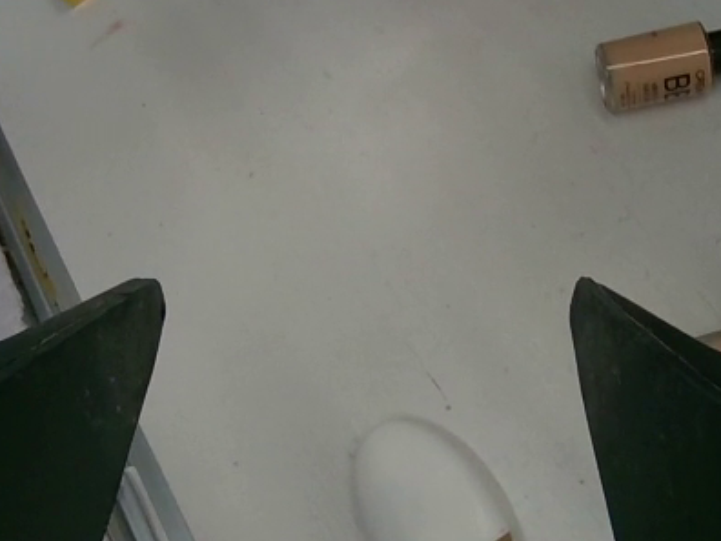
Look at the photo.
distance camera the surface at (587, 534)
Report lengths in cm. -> 33.4 centimetres
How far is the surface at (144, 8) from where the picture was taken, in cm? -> 50.2 centimetres
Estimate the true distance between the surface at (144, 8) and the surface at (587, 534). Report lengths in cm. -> 43.7 centimetres
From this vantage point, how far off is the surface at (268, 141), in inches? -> 17.4 inches
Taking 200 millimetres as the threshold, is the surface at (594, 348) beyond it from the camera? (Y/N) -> N
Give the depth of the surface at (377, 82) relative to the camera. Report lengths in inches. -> 16.8 inches
